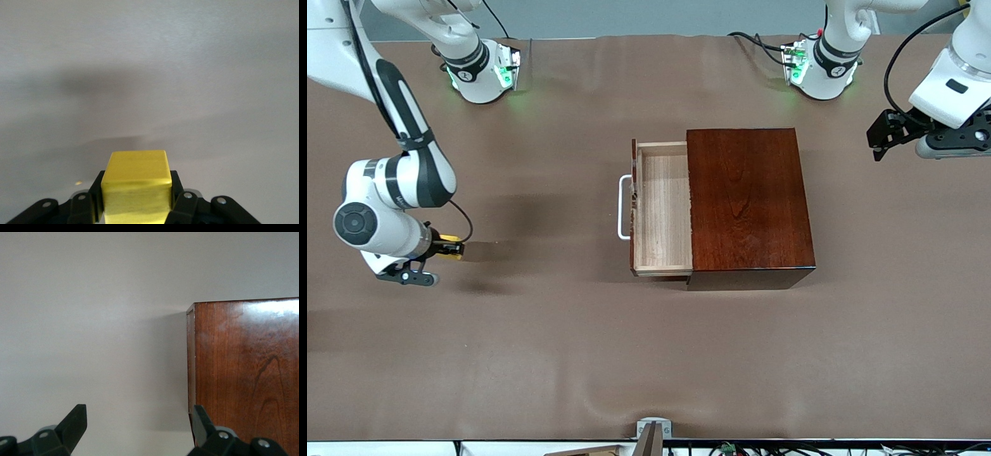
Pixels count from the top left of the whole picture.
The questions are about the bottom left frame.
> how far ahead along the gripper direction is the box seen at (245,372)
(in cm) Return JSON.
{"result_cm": 20.9}
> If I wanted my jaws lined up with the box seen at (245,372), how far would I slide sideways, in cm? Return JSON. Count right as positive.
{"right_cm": 20.6}
